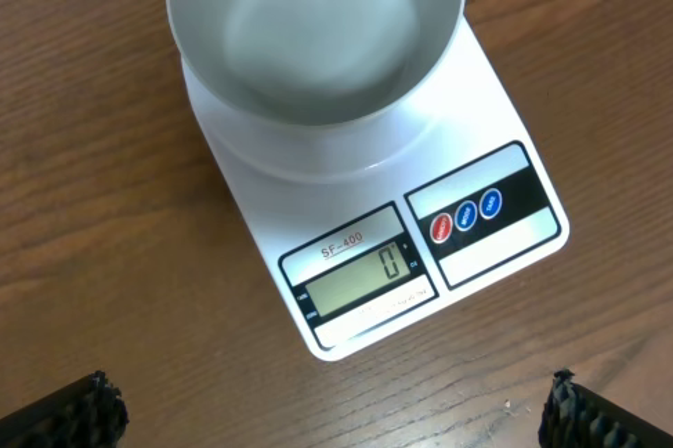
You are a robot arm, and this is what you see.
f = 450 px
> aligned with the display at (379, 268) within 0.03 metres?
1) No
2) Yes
1
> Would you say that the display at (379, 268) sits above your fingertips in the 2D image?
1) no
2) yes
2
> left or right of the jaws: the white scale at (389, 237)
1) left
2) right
2
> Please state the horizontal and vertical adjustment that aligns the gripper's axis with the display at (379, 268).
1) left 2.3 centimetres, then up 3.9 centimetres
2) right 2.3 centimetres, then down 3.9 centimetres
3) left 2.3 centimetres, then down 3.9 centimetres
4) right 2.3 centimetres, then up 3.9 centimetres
2
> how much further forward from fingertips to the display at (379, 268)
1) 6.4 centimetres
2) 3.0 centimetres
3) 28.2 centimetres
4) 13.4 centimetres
4
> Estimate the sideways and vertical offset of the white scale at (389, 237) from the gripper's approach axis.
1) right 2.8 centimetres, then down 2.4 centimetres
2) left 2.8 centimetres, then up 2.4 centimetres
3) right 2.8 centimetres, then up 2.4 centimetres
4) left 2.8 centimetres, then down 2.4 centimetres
1
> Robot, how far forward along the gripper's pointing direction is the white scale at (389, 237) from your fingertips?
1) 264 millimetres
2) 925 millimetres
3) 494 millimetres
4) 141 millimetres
4
